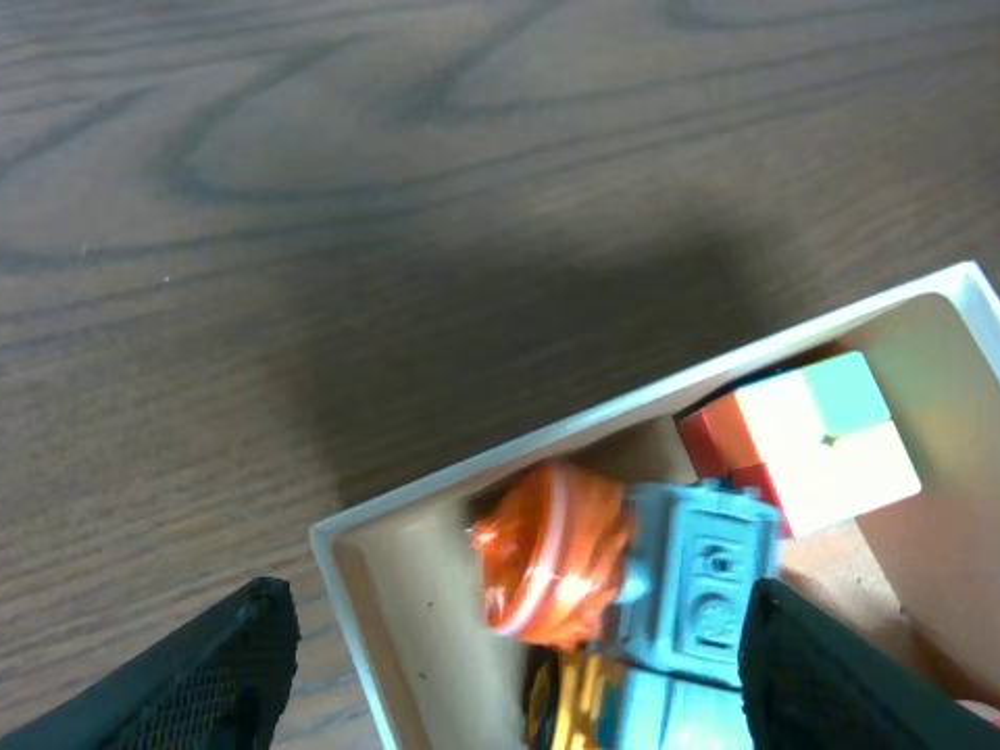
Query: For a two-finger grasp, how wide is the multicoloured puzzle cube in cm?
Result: 5 centimeters
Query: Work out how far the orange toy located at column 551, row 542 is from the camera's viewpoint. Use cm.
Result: 18 centimeters
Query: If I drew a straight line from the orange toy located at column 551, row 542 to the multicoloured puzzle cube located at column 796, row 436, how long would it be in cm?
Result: 9 centimeters
